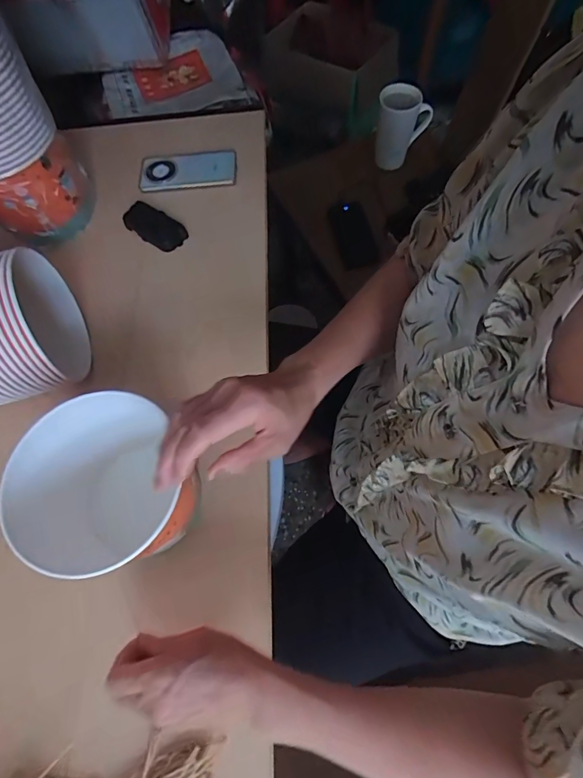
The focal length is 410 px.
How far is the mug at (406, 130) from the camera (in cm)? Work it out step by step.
Opposite edges: (402, 82), (394, 170)
Actual span ≈ 19.9 cm
Apparent span = sqrt((402 - 394)^2 + (170 - 82)^2) = 88 px
Distance from the camera = focal length * actual span / apparent span = 410 * 19.9 / 88 = 92.7 cm
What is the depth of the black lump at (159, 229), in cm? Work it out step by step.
Opposite edges: (127, 209), (182, 245)
Actual span ≈ 10.3 cm
Apparent span = sqrt((182 - 127)^2 + (245 - 209)^2) = 66 px
Distance from the camera = focal length * actual span / apparent span = 410 * 10.3 / 66 = 64.0 cm
